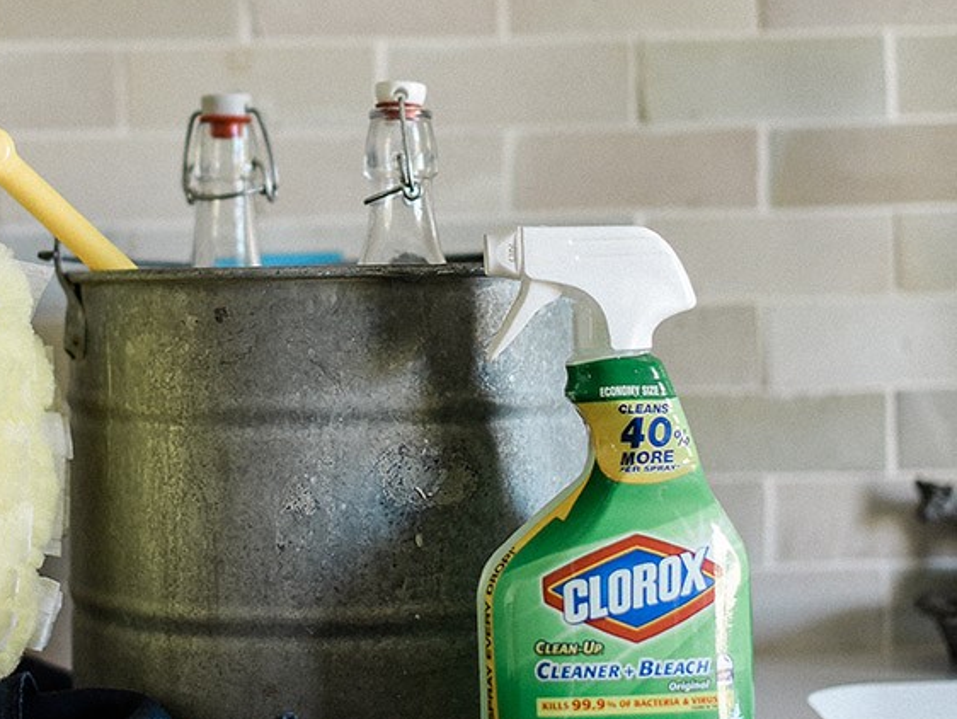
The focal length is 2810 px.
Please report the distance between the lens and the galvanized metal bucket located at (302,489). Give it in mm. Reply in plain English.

From where the picture was taken, the galvanized metal bucket located at (302,489) is about 1339 mm away.

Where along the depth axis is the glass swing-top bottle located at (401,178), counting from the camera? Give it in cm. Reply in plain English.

The estimated depth of the glass swing-top bottle located at (401,178) from the camera is 146.9 cm.

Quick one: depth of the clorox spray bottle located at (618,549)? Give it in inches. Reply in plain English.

The estimated depth of the clorox spray bottle located at (618,549) from the camera is 50.7 in.

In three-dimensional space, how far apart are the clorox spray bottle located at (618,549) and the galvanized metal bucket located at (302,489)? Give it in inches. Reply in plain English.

Measured point to point, the clorox spray bottle located at (618,549) and the galvanized metal bucket located at (302,489) are 6.1 in apart.

